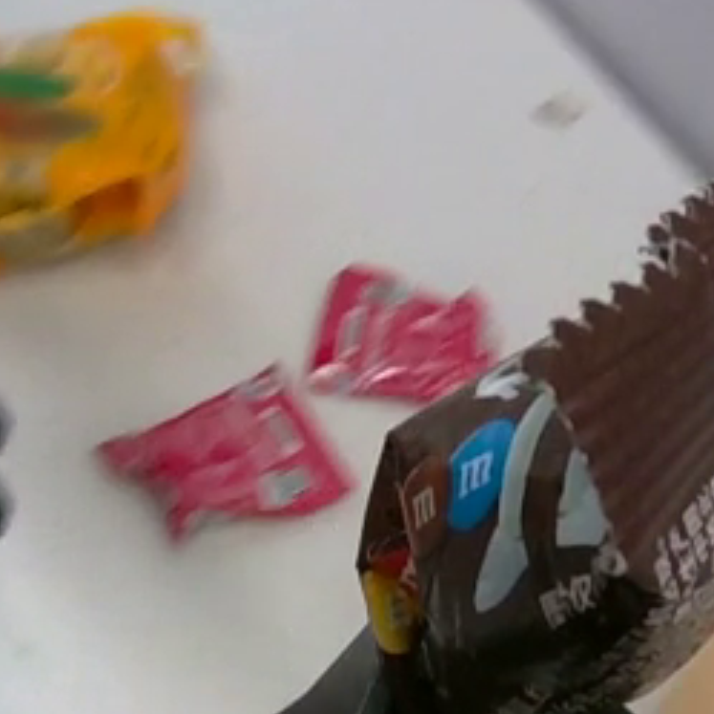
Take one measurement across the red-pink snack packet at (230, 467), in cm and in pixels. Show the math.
Physical size: about 9.3 cm
Edge pixels: (160, 500), (319, 427)
Size in pixels = sqrt((319 - 160)^2 + (500 - 427)^2) = 175 px
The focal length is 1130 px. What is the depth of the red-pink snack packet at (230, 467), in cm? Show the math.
Distance from the camera = focal length * physical size / size in pixels = 1130 * 9.3 / 175 = 60.1 cm
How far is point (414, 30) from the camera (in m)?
0.775
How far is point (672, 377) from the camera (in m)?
0.097
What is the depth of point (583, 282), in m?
0.688
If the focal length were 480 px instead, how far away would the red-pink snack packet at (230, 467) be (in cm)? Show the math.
Distance from the camera = focal length * physical size / size in pixels = 480 * 9.3 / 175 = 25.5 cm
